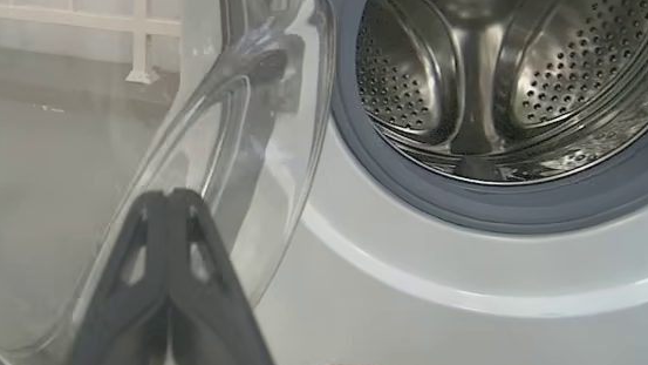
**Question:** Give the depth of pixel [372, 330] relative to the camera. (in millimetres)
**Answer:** Around 606 millimetres

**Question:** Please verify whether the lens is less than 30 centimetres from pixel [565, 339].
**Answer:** No

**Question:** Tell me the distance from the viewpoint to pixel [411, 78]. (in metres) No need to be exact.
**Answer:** Around 0.83 metres

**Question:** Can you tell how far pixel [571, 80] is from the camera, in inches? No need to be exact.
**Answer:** Around 31 inches

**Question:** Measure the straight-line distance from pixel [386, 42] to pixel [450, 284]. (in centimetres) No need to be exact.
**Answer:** Around 35 centimetres

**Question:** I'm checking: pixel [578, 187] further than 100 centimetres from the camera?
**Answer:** No

